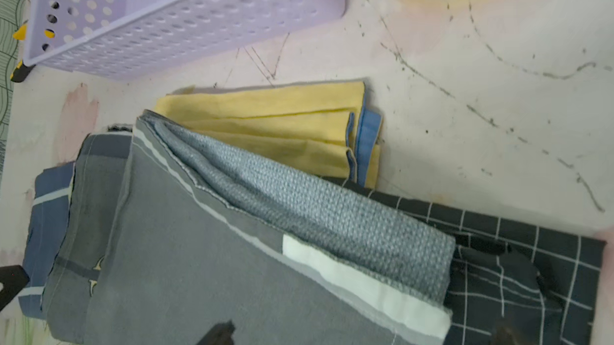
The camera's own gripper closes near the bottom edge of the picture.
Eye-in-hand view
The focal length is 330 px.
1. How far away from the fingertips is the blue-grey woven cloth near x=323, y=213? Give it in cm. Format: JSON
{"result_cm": 8.7}
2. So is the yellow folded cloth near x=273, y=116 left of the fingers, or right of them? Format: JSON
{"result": "left"}
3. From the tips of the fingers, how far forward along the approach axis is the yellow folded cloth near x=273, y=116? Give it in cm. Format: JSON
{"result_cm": 17.4}
